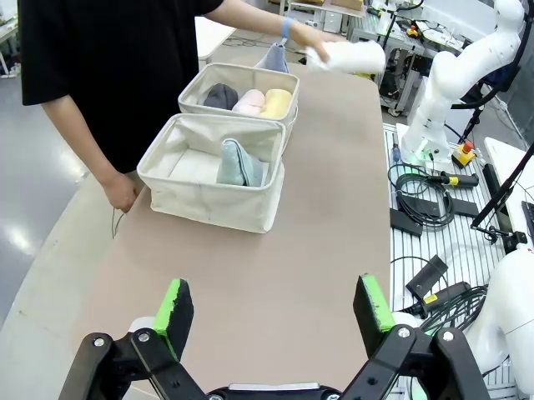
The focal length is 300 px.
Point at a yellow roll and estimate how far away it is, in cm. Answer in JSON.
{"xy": [277, 102], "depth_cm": 78.6}
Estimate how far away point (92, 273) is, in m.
1.437
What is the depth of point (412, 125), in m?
1.003
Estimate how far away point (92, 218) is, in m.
1.660
